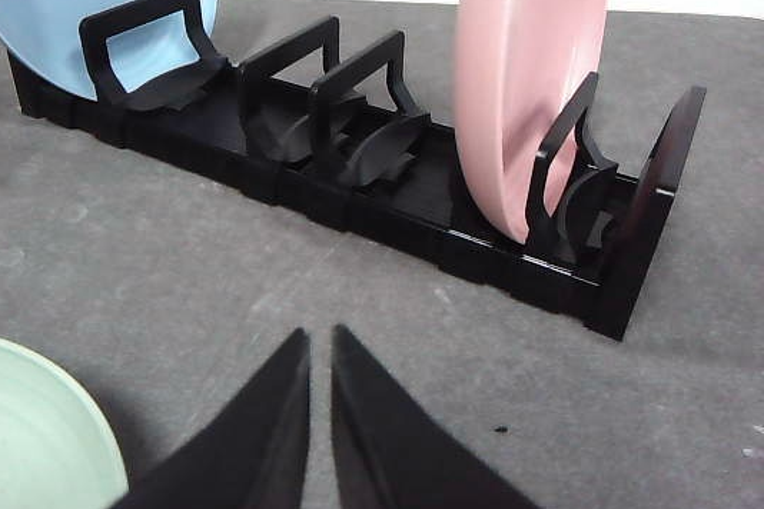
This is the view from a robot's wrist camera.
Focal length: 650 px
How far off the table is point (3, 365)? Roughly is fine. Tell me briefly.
It's 0.02 metres up.

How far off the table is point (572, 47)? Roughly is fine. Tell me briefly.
Its height is 0.08 metres.

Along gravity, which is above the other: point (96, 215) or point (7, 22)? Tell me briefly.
Point (7, 22) is higher.

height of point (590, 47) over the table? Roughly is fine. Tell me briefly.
It's 0.08 metres up.

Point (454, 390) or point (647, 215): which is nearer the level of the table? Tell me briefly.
It's point (454, 390).

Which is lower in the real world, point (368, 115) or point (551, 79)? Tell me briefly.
It's point (368, 115).

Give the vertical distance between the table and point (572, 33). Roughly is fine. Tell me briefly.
Its height is 0.09 metres.

